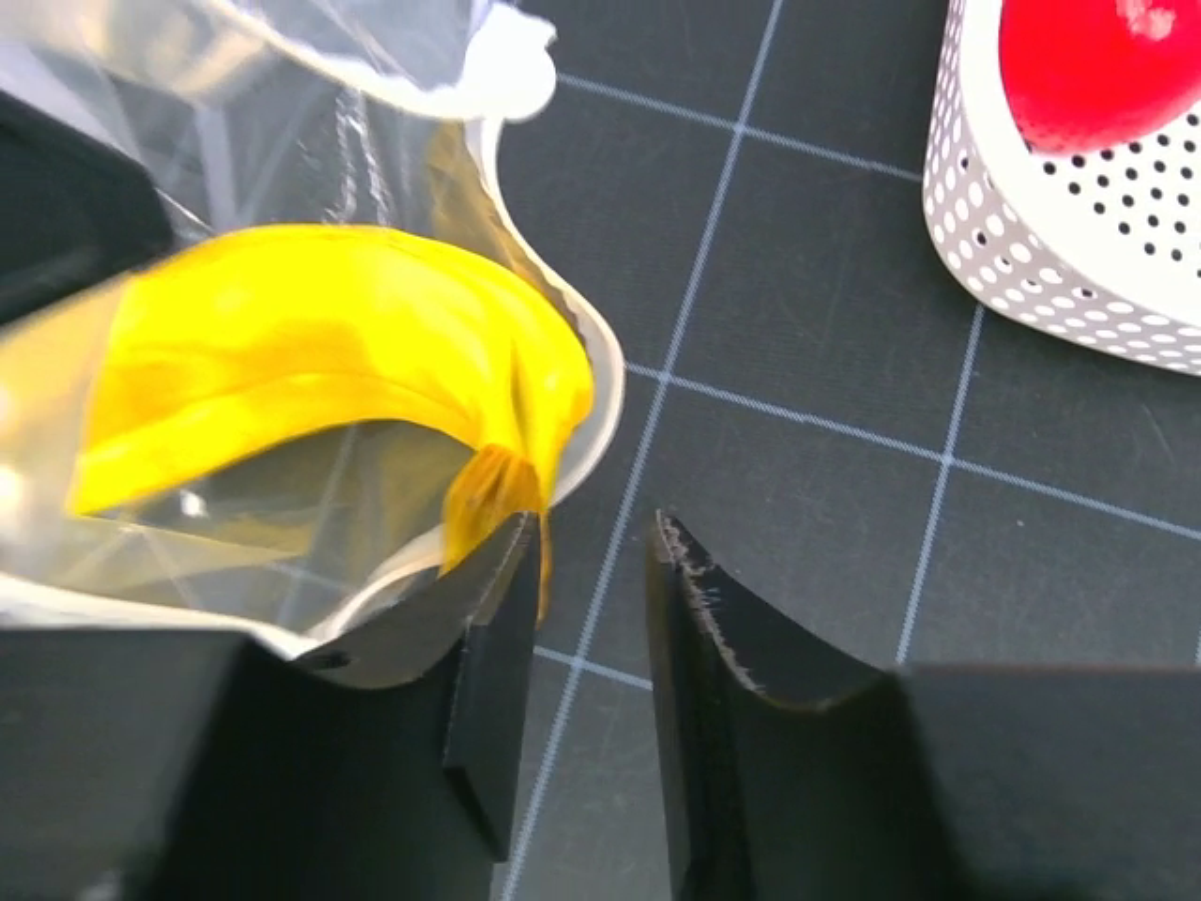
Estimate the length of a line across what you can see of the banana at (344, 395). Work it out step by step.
Actual span ≈ 12.7 cm
Edge pixels: (108, 344), (565, 443)
Span in pixels = √((565 − 108)² + (443 − 344)²) = 468 px
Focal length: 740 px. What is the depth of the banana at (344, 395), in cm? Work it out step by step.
Distance = focal length × actual span ÷ span in pixels = 740 × 12.7 ÷ 468 = 20.1 cm
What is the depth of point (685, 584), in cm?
10.5
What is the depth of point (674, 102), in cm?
29.4
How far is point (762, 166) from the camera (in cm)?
28.9
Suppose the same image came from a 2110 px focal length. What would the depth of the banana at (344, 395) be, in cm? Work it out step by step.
Distance = focal length × actual span ÷ span in pixels = 2110 × 12.7 ÷ 468 = 57.3 cm
